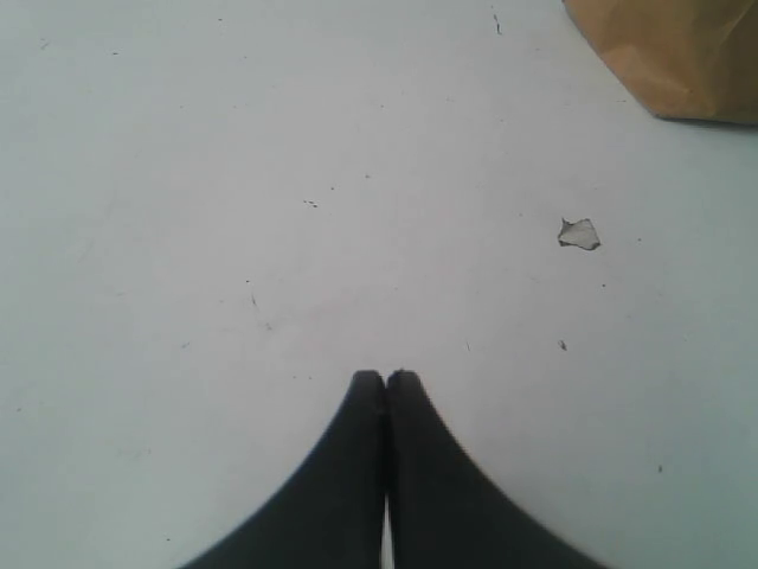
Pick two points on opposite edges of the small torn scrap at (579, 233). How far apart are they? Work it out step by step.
Physical size ≈ 1.7 cm
Edge pixels: (561, 230), (596, 236)
Size in the image = sqrt((596 - 561)^2 + (236 - 230)^2) = 36 px
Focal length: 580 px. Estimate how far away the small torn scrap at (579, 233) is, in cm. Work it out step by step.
Depth = focal length * physical size / size in the image = 580 * 1.7 / 36 = 27.4 cm
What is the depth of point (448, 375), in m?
0.244
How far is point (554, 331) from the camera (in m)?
0.259
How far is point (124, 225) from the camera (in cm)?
30.2
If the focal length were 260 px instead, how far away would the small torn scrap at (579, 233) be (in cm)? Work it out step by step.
Depth = focal length * physical size / size in the image = 260 * 1.7 / 36 = 12.3 cm
